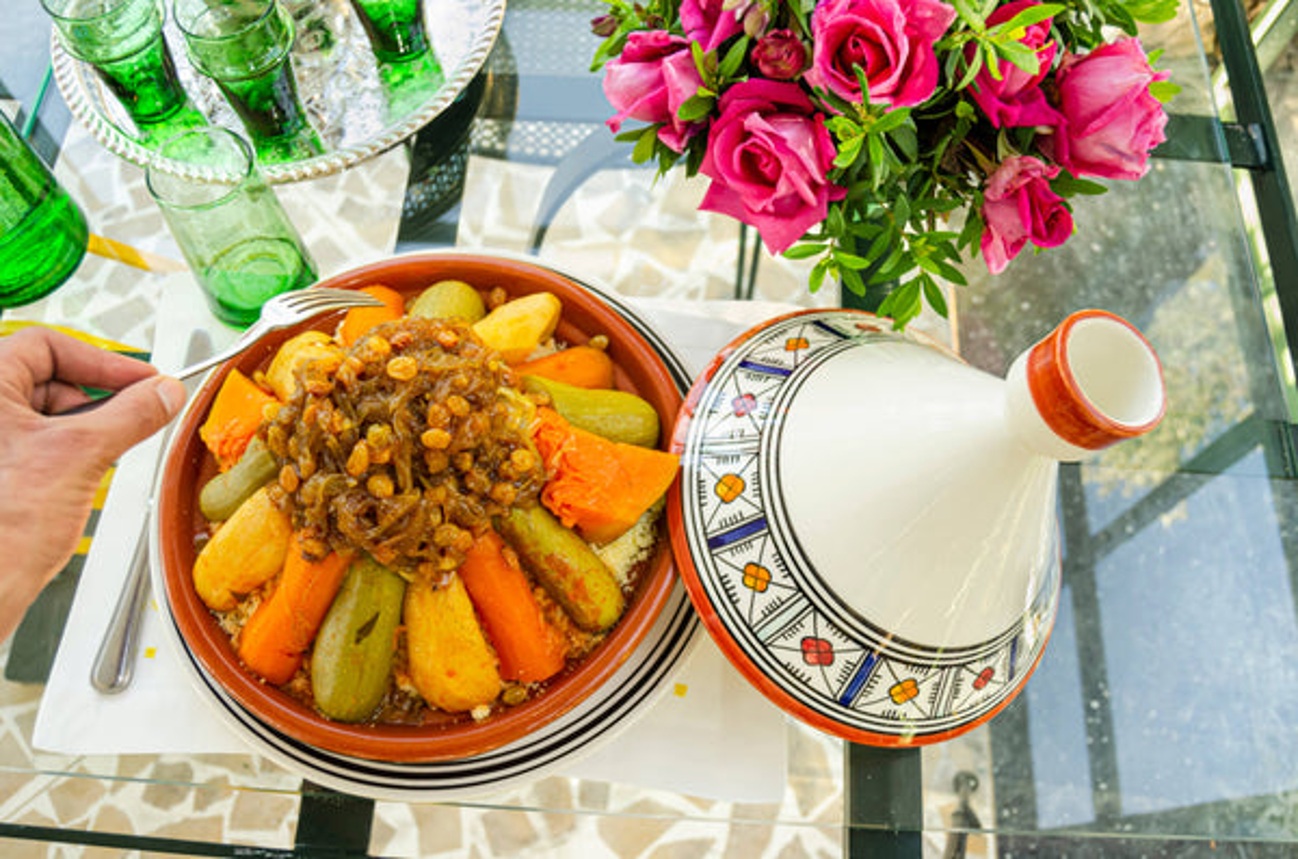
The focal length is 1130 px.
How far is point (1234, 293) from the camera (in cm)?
73.9
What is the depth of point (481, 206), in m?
0.735
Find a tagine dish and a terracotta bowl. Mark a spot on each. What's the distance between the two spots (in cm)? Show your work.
Tagine dish: pixel (425, 516), depth ~ 50.0 cm
Terracotta bowl: pixel (446, 725), depth ~ 52.4 cm
Difference in the image plane ~ 9.9 cm
Depth difference = 52.4 - 50.0 = 2.4 cm
Distance = sqrt(difference in the image plane**2 + depth difference**2) = sqrt(9.9**2 + 2.4**2) = 10.2 cm
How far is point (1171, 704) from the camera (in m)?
0.644
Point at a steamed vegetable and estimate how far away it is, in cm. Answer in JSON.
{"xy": [358, 643], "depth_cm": 51.3}
